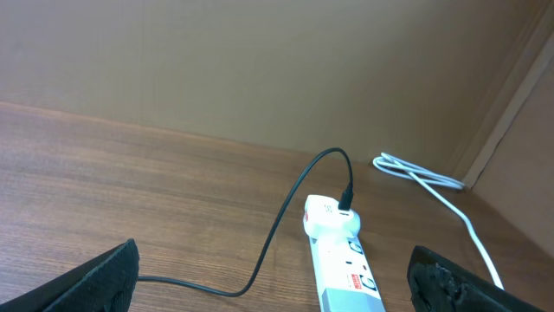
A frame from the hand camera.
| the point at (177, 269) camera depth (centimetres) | 30 |
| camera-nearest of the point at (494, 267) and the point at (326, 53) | point at (494, 267) |
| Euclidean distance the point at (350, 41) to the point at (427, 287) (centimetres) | 53 |
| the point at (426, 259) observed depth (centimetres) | 8 |
